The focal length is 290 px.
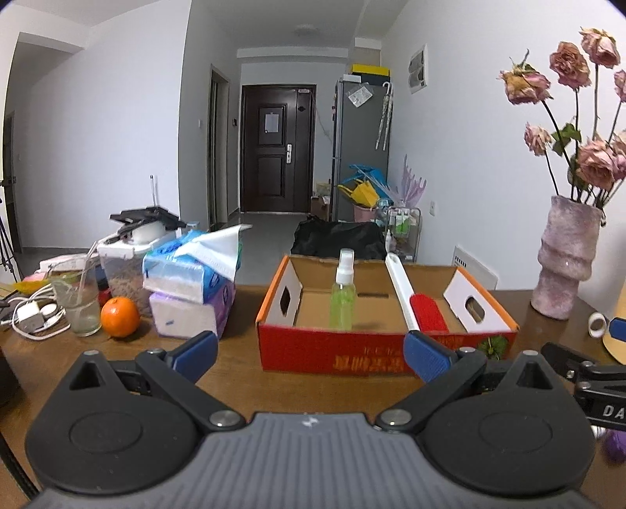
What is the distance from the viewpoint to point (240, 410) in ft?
0.904

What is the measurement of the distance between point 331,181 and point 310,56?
2.367 m

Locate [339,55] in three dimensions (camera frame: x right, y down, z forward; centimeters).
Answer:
(40.4, -311.5, 362.6)

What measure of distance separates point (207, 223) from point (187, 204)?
694mm

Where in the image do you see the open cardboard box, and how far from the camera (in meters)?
(385,352), 0.315 meters

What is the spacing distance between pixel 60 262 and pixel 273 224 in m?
3.614

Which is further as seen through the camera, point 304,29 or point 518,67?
point 304,29

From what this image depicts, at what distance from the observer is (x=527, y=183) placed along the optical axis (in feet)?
2.778

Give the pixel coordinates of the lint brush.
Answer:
(425, 313)

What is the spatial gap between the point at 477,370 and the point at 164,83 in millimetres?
2913

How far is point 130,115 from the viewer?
2.109 metres

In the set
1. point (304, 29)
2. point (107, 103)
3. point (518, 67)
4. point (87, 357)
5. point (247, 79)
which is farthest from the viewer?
point (247, 79)

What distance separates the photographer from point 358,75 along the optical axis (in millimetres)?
2627

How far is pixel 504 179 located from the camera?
99.4 centimetres

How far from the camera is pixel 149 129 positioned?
2.182 metres

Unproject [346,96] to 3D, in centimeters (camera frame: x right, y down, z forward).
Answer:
(33.9, -163.8, 257.3)

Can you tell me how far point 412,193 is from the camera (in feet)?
6.935

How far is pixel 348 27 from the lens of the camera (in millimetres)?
2797

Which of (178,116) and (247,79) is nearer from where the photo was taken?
(178,116)
